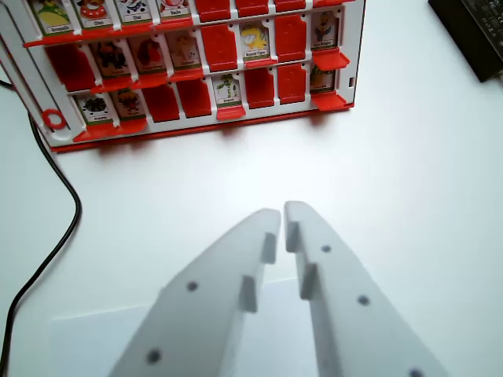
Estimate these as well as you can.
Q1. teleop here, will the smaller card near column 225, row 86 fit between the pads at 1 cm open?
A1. Nope

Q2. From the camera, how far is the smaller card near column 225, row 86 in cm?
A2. ~26.2 cm

